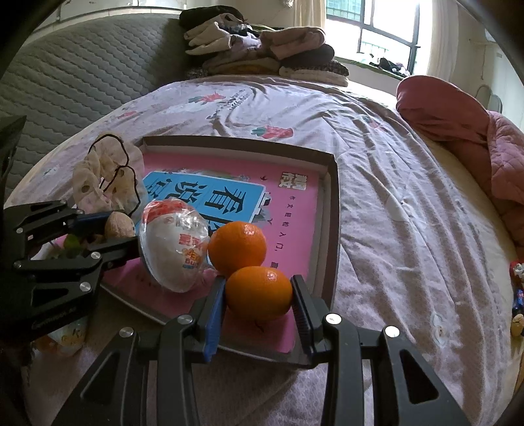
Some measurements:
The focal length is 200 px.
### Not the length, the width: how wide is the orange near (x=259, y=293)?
It's about 35 millimeters across.

